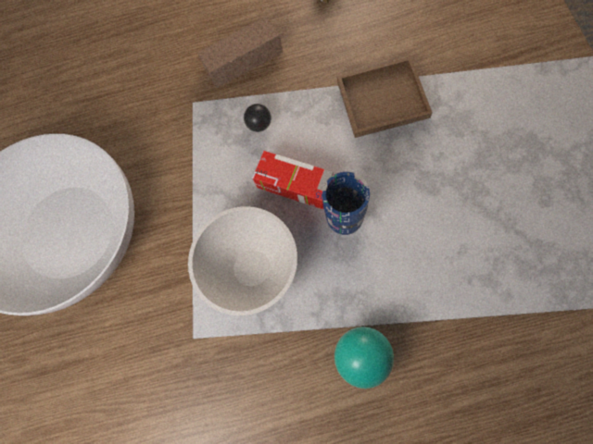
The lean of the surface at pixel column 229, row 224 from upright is 27 deg.
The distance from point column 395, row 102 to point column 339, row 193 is 0.168 meters.
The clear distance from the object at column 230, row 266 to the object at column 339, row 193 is 0.048 meters.
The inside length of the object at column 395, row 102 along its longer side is 0.098 meters.
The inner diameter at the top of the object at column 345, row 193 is 0.045 meters.
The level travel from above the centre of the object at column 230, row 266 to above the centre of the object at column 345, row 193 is 0.139 meters.
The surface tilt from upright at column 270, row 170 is 90 deg.
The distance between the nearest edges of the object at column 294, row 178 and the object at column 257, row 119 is 0.040 meters.
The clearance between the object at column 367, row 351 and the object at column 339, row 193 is 0.117 meters.
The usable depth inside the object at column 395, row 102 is 0.010 meters.
